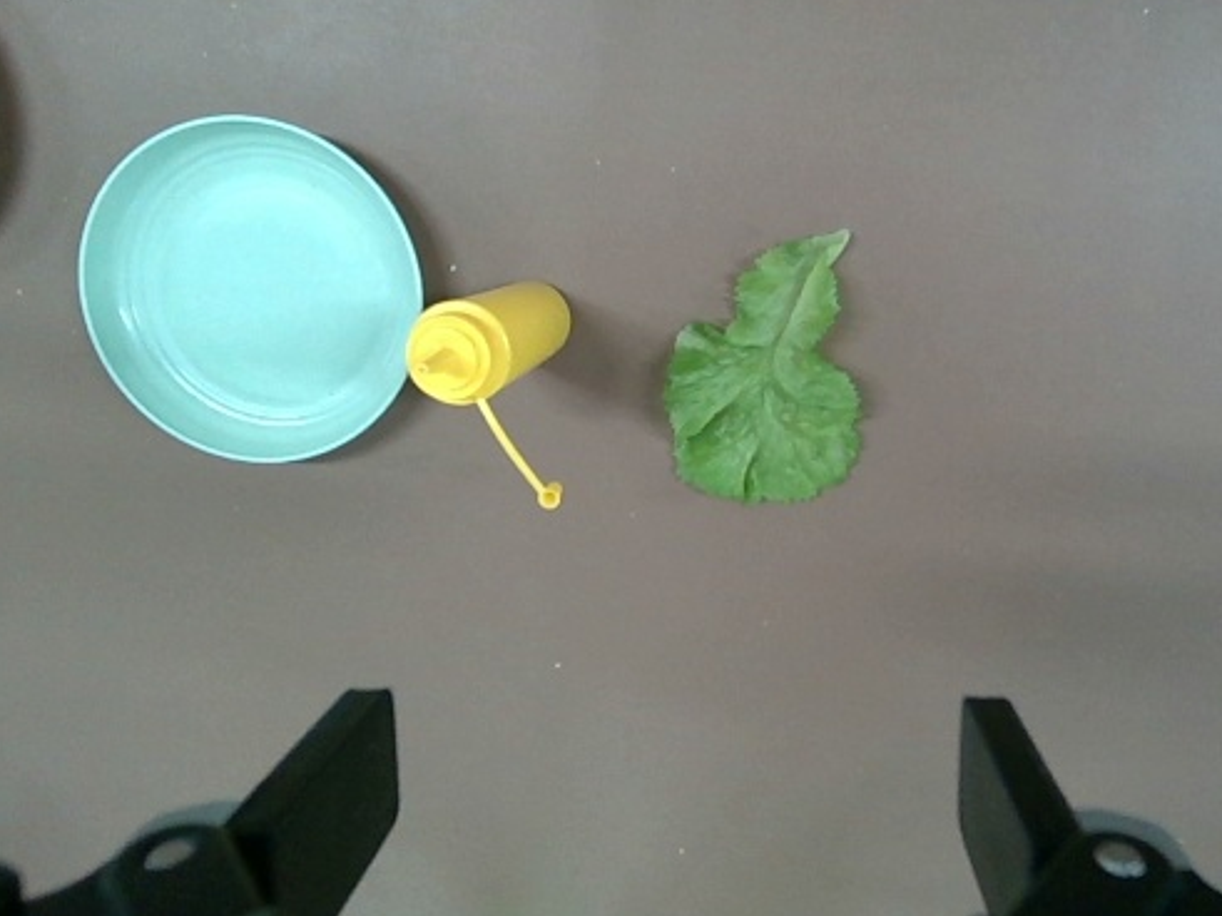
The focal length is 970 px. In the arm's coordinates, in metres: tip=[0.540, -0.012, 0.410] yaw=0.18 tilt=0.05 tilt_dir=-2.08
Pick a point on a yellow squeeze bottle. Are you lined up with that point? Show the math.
Yellow squeeze bottle: pixel (471, 344)
Going straight down, the gripper lands at: (745, 365)
Offset right in the picture ≈ -0.115 m
Offset up in the picture ≈ 0.031 m
Picture right, in the arm's axes = (cos(yaw), sin(yaw)) = (cos(0.18), sin(0.18)) = (0.984, 0.179)
Picture up, in the arm's axes = (-sin(yaw), cos(yaw)) = (-0.179, 0.984)
Move = offset right × picture right + offset up × picture up = -0.115 × (0.984, 0.179) + 0.031 × (-0.179, 0.984) = (-0.119, 0.010) m
Target = tip + move = (0.540, -0.012) + (-0.119, 0.010) = (0.421, -0.002) m
Length of the move = √((-0.119)² + 0.010²) = 0.119 m
Lined up (within 0.02 m)? 0.119 ≥ 0.02, so no
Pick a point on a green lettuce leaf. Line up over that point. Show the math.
Green lettuce leaf: pixel (762, 414)
Going straight down, the gripper lands at: (745, 365)
Offset right in the picture ≈ 0.010 m
Offset up in the picture ≈ -0.029 m
Picture right, in the arm's axes = (cos(yaw), sin(yaw)) = (cos(0.18), sin(0.18)) = (0.984, 0.179)
Picture up, in the arm's axes = (-sin(yaw), cos(yaw)) = (-0.179, 0.984)
Move = offset right × picture right + offset up × picture up = 0.010 × (0.984, 0.179) + (-0.029) × (-0.179, 0.984) = (0.015, -0.027) m
Target = tip + move = (0.540, -0.012) + (0.015, -0.027) = (0.555, -0.039) m
Length of the move = √(0.015² + (-0.027)²) = 0.031 m
Lined up before the move (within 0.02 m)? 0.031 ≥ 0.02, so no
